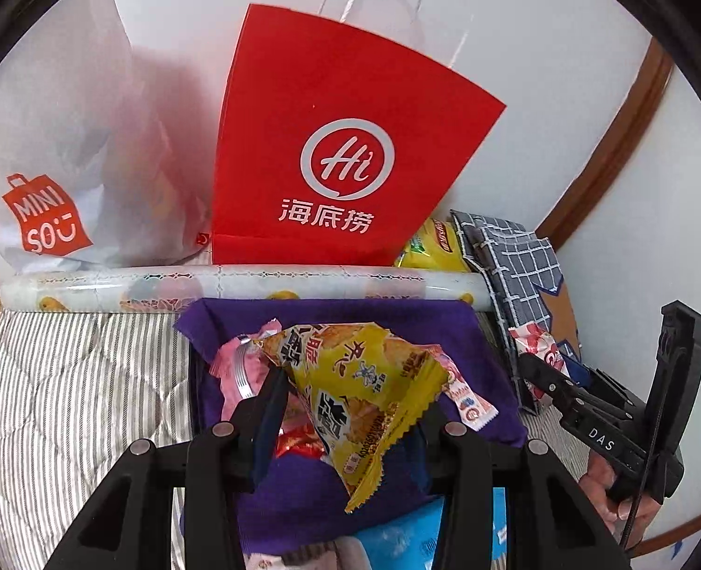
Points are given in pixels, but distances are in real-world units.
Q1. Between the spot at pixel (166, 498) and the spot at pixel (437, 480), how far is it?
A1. About 7.5 centimeters, straight-line.

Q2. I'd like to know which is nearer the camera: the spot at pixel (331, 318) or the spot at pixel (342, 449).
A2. The nearer one is the spot at pixel (342, 449).

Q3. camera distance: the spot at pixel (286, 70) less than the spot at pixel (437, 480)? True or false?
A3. false

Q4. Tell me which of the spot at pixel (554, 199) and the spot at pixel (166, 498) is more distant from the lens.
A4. It's the spot at pixel (554, 199).

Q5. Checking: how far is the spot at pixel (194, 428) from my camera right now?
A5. Around 16.3 centimeters.

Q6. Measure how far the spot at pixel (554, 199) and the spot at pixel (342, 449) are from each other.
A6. Just about 69.4 centimeters.

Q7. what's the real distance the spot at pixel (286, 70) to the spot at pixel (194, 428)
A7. About 26.4 centimeters.

